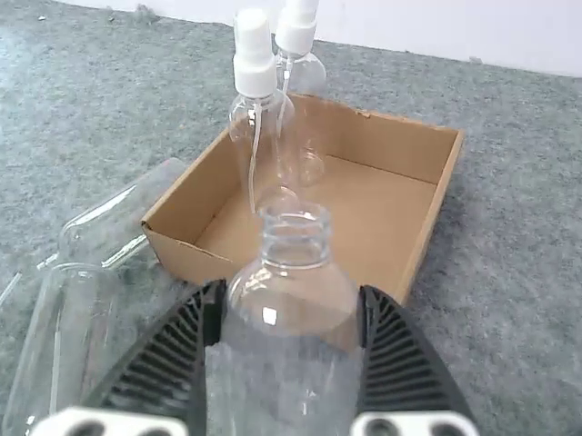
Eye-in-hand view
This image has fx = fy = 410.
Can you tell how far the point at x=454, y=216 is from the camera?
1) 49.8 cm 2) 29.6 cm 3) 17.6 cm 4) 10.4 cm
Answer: 2
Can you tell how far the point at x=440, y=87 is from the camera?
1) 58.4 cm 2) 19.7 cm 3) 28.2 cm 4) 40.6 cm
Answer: 4
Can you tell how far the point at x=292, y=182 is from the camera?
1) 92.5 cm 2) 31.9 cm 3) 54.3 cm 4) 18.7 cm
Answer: 2
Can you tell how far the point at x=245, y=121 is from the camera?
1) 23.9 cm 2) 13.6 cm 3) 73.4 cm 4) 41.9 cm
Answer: 1
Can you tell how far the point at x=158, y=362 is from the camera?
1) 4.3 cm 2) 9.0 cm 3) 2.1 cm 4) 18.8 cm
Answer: 2
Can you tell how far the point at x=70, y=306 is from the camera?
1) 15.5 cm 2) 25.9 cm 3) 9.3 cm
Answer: 2
